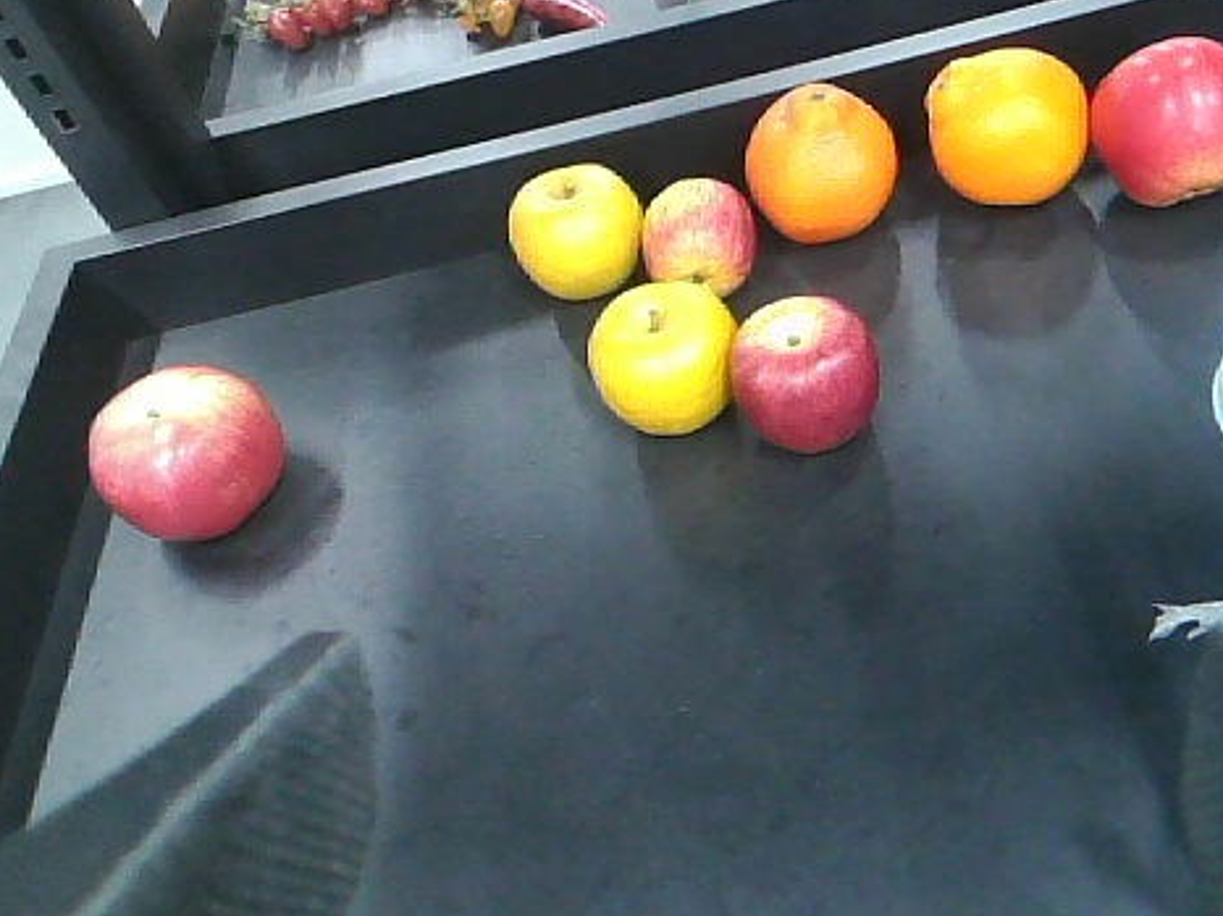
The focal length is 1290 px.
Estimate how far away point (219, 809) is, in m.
0.088
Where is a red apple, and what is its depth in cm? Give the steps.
Pixel: (190, 442)
Edge pixels: (126, 388), (250, 513)
Size in the image = sqrt((250 - 126)^2 + (513 - 388)^2) = 176 px
True size ≈ 9.0 cm
Depth = focal length * true size / size in the image = 1290 * 9.0 / 176 = 66.0 cm
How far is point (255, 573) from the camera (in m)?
0.687
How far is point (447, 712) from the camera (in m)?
0.607
